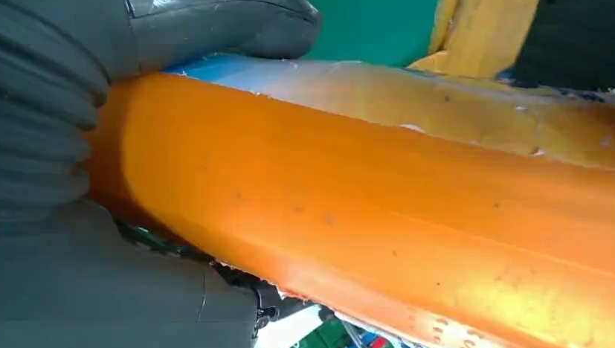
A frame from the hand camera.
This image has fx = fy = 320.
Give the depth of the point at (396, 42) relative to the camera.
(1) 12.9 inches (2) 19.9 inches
(1)
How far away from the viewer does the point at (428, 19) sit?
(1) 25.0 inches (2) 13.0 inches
(2)
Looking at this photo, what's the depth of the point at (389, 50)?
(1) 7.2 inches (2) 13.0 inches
(2)
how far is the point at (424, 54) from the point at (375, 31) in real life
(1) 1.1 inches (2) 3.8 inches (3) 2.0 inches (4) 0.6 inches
(2)
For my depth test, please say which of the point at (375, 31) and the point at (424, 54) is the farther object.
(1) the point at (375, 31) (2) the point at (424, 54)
(2)
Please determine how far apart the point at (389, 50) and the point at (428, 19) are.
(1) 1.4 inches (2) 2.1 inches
(2)
